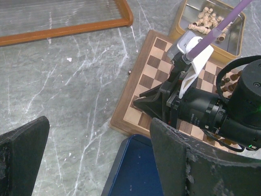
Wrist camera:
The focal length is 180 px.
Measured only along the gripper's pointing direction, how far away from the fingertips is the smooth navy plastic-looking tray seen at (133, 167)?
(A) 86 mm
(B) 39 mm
(B)
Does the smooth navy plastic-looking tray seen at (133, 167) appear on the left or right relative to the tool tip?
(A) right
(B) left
(A)
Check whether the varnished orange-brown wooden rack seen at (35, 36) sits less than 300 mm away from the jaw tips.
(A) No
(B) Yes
(A)
